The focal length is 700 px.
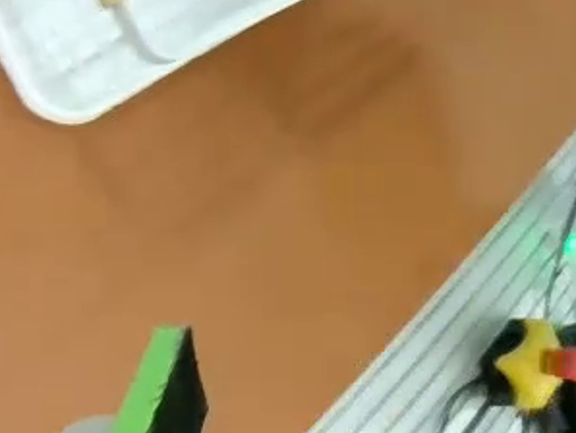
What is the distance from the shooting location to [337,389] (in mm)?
508

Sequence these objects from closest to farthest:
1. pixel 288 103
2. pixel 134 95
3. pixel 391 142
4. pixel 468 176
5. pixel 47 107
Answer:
pixel 47 107 → pixel 134 95 → pixel 288 103 → pixel 391 142 → pixel 468 176

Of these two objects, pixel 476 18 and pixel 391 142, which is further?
pixel 476 18

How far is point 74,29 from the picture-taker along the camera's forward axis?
382 millimetres

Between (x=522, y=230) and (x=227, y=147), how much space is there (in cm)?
46.8

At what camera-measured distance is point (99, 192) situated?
15.61 inches

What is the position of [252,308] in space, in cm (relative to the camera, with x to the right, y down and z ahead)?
(-2.4, 6.1, 46.2)

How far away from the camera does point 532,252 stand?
806mm

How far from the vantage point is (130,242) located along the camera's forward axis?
1.342ft

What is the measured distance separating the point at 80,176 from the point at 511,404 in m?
0.583

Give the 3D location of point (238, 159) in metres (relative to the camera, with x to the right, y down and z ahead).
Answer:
(-0.032, -0.036, 0.453)

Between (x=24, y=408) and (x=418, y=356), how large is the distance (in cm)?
42.3

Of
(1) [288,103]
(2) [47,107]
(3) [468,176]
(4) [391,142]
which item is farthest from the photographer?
(3) [468,176]

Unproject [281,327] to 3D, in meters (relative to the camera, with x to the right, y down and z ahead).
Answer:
(-0.006, 0.076, 0.476)

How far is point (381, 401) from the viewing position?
654 millimetres

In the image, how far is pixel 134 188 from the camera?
410 mm

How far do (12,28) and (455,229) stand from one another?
0.388 m

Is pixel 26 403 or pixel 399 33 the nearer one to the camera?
pixel 26 403

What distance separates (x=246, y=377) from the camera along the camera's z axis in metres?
0.459

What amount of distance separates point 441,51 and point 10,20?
0.355m

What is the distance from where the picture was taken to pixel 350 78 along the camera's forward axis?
50.9cm

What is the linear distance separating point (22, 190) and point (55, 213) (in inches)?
0.91
